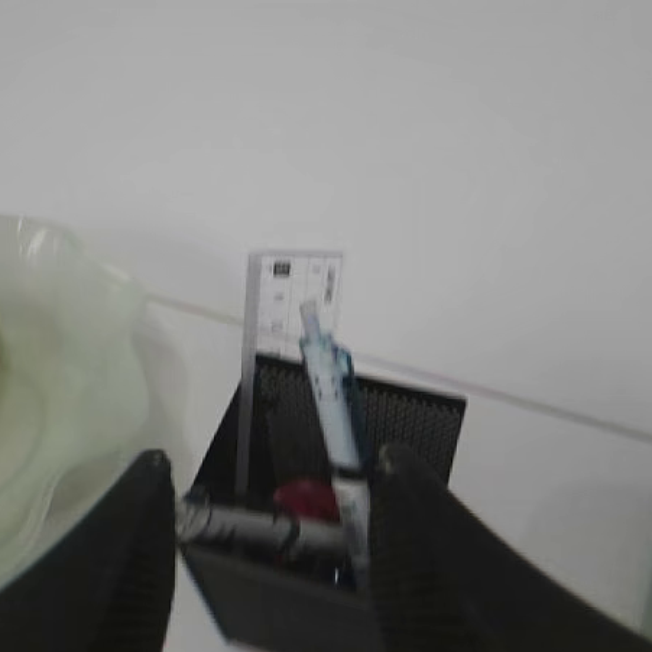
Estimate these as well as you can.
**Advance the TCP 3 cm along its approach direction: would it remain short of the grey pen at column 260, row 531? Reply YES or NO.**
YES.

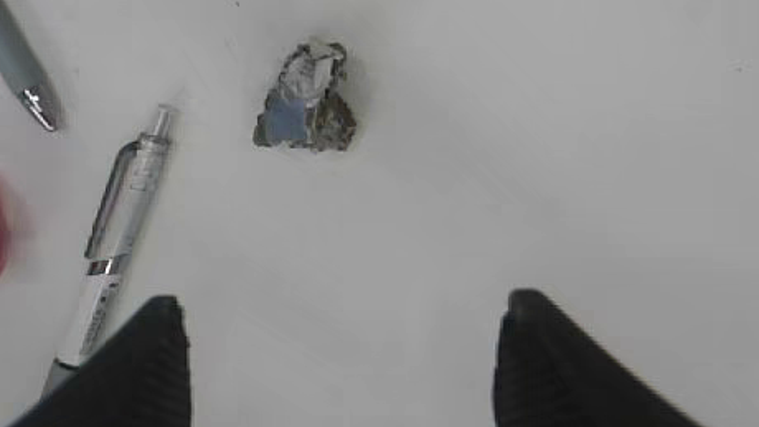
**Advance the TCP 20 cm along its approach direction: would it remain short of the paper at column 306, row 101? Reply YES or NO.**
NO.

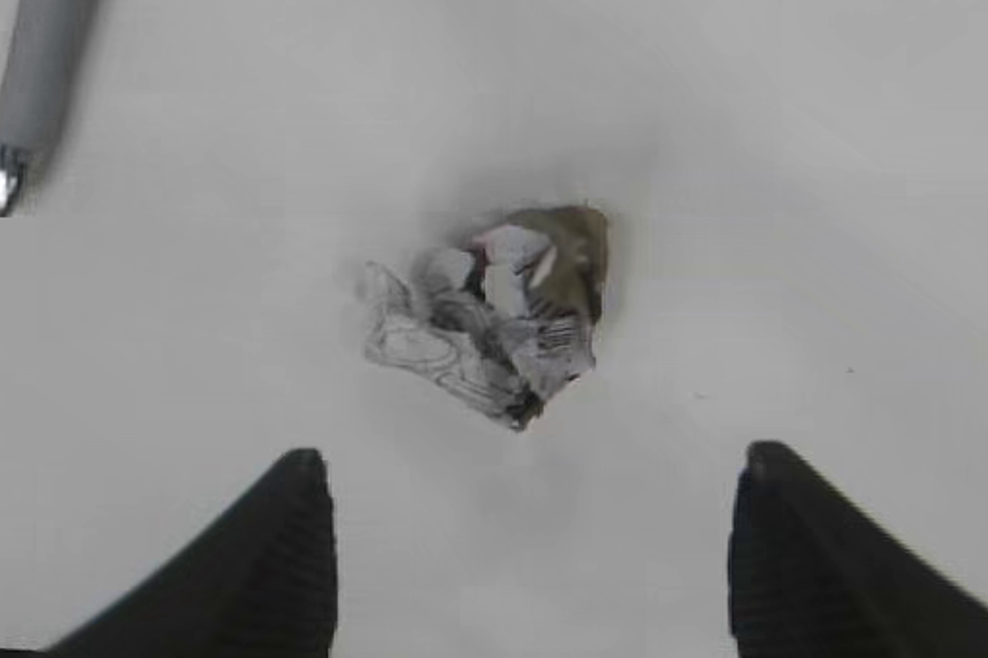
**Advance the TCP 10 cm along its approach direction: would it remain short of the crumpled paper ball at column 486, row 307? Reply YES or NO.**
NO.

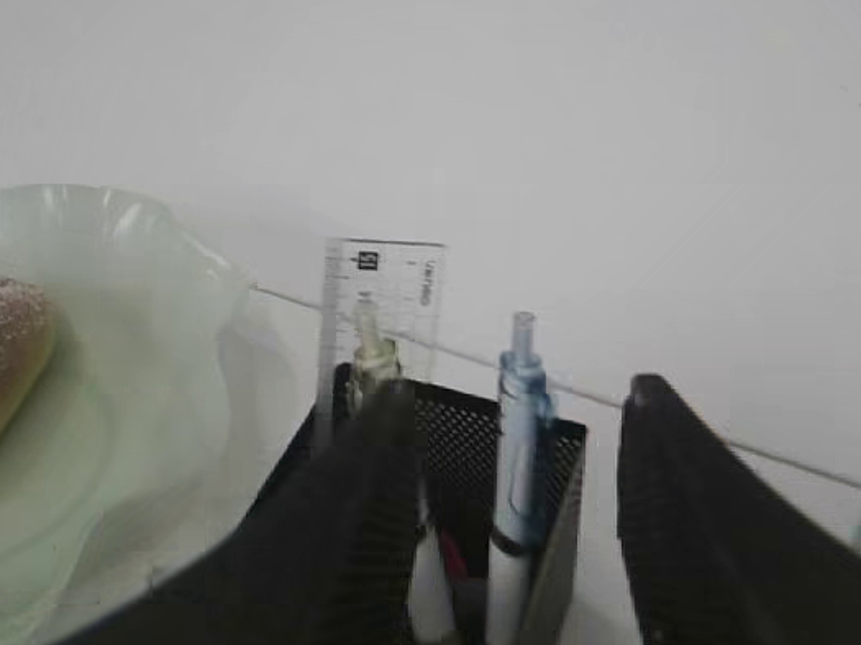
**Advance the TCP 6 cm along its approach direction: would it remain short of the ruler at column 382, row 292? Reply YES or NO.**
YES.

